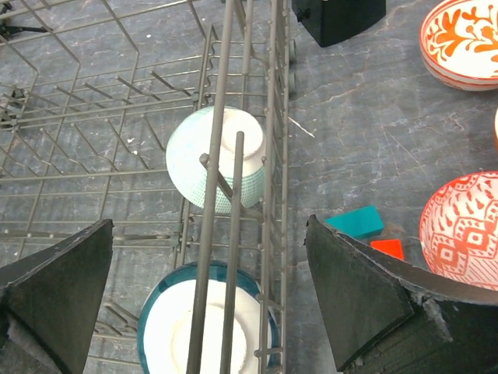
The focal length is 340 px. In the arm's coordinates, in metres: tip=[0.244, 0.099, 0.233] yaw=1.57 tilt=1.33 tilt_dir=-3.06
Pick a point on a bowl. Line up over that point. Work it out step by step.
Bowl: pixel (481, 34)
Spot straight below the gripper: (278, 291)
Error right in the picture ≈ 0.241 m
Error up in the picture ≈ 0.254 m
Picture right, in the arm's axes = (cos(yaw), sin(yaw)) = (cos(1.57), sin(1.57)) = (0.001, 1.000)
Picture up, in the arm's axes = (-sin(yaw), cos(yaw)) = (-1.000, 0.001)
Move = error right × picture right + error up × picture up = 0.241 × (0.001, 1.000) + 0.254 × (-1.000, 0.001) = (-0.254, 0.241) m
Target = tip + move = (0.244, 0.099) + (-0.254, 0.241) = (-0.010, 0.340) m
Distance to move = √((-0.254)² + 0.241²) = 0.350 m
Lined up before the move (within 0.02 m)? 0.350 ≥ 0.02, so no
